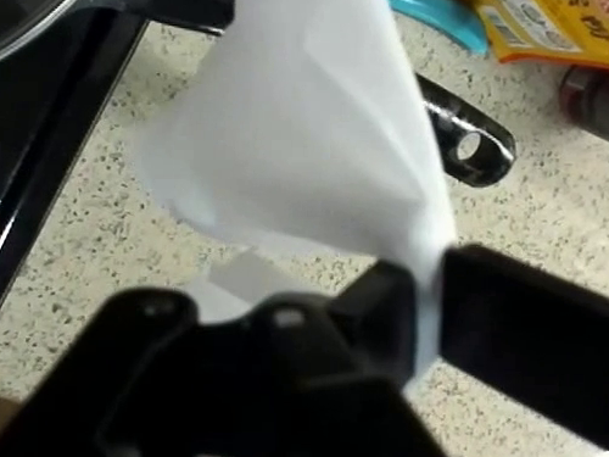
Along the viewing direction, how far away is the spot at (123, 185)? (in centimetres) 51.3 cm
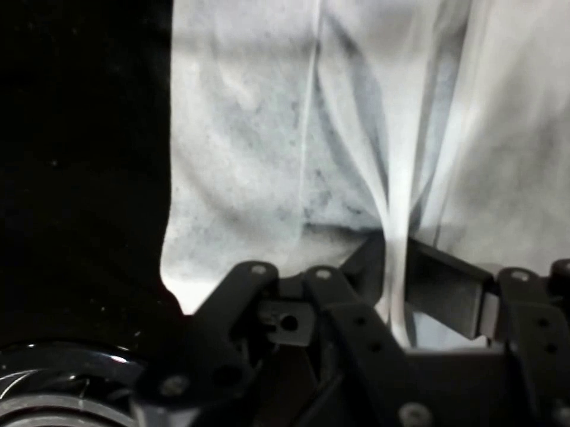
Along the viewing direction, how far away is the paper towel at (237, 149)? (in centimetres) 16.0 cm
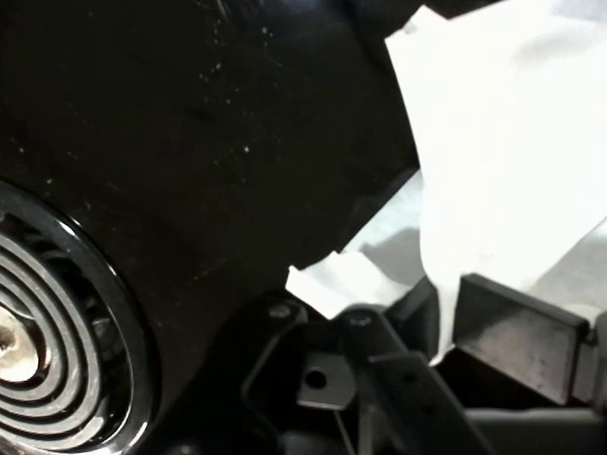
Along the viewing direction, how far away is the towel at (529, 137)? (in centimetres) 16.4 cm
